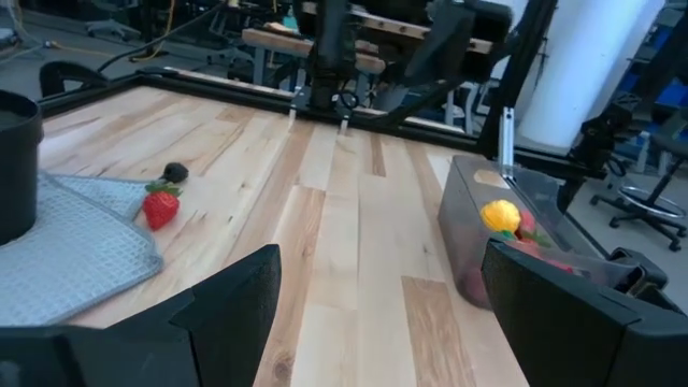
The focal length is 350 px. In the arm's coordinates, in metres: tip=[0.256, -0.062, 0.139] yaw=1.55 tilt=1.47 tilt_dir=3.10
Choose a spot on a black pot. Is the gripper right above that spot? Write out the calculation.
Black pot: at (19, 111)
Spot straight below the gripper: below the picture
Offset right in the picture ≈ -0.281 m
Offset up in the picture ≈ 0.201 m
Picture right, in the arm's axes = (cos(yaw), sin(yaw)) = (cos(1.55), sin(1.55)) = (0.021, 1.000)
Picture up, in the arm's axes = (-sin(yaw), cos(yaw)) = (-1.000, 0.021)
Move = offset right × picture right + offset up × picture up = -0.281 × (0.021, 1.000) + 0.201 × (-1.000, 0.021) = (-0.207, -0.277) m
New position = tip + move = (0.256, -0.062) + (-0.207, -0.277) = (0.049, -0.339) m
Length of the move = √((-0.207)² + (-0.277)²) = 0.346 m
Lined up (within 0.02 m)? 0.346 ≥ 0.02, so no
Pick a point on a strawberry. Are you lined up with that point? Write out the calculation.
Strawberry: at (161, 202)
Spot straight below the gripper: below the picture
Offset right in the picture ≈ -0.168 m
Offset up in the picture ≈ 0.214 m
Picture right, in the arm's axes = (cos(yaw), sin(yaw)) = (cos(1.55), sin(1.55)) = (0.021, 1.000)
Picture up, in the arm's axes = (-sin(yaw), cos(yaw)) = (-1.000, 0.021)
Move = offset right × picture right + offset up × picture up = -0.168 × (0.021, 1.000) + 0.214 × (-1.000, 0.021) = (-0.218, -0.164) m
New position = tip + move = (0.256, -0.062) + (-0.218, -0.164) = (0.038, -0.226) m
Length of the move = √((-0.218)² + (-0.164)²) = 0.273 m
Lined up (within 0.02 m)? 0.273 ≥ 0.02, so no
